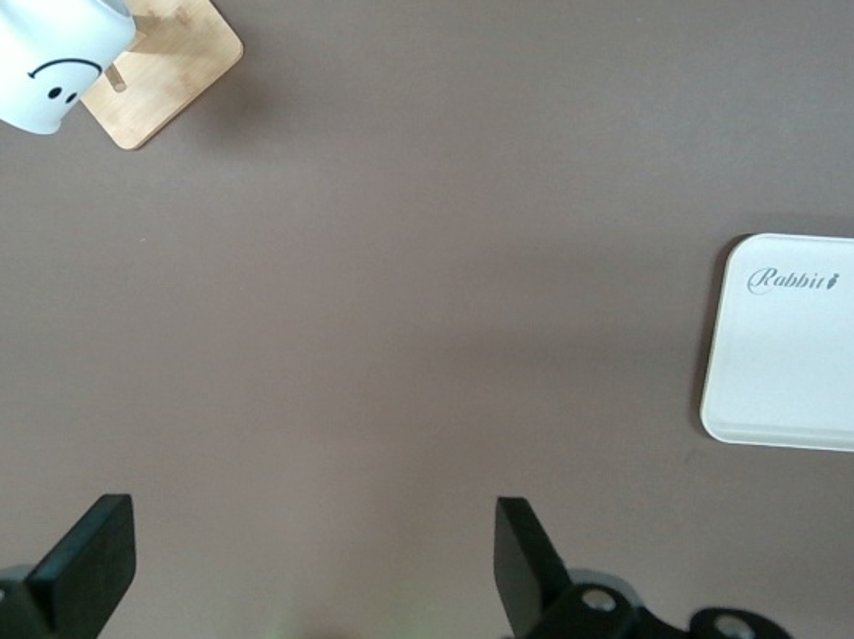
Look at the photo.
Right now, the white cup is 12.3 inches from the gripper tips.
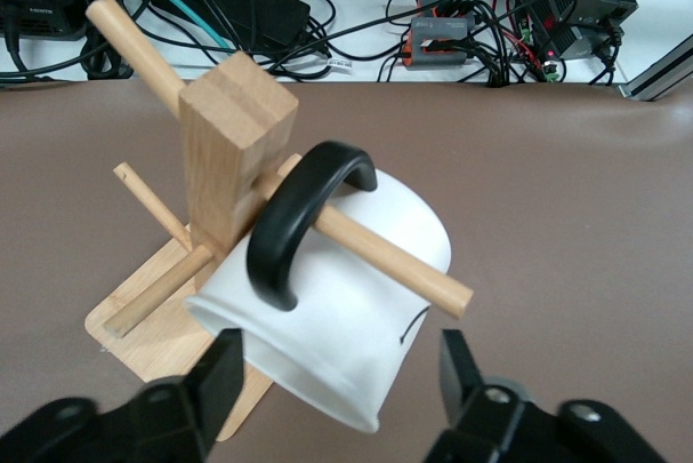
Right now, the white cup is 0.3 inches from the gripper tips.
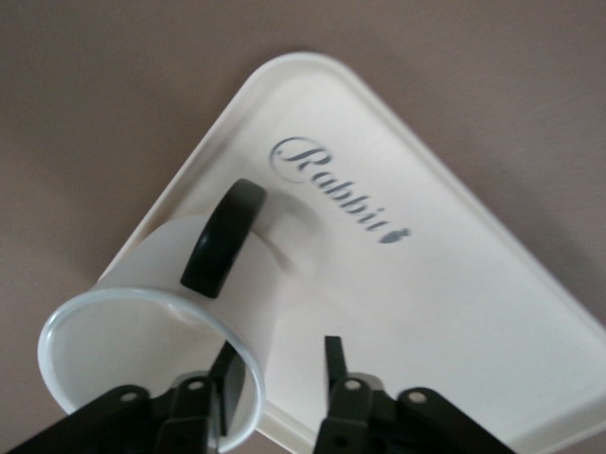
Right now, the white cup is 3.1 inches from the gripper tips.
